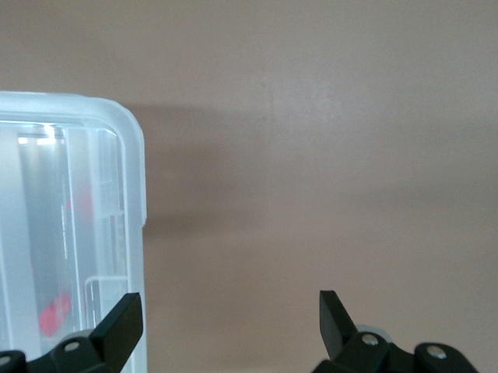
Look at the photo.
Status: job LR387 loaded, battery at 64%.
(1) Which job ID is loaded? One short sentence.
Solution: The loaded job is LR387.
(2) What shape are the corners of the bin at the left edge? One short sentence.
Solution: The visible corner is rounded.
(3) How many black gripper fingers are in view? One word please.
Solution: Two
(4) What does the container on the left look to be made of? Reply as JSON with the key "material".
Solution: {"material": "plastic"}
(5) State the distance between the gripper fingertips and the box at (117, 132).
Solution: 16.7 centimetres
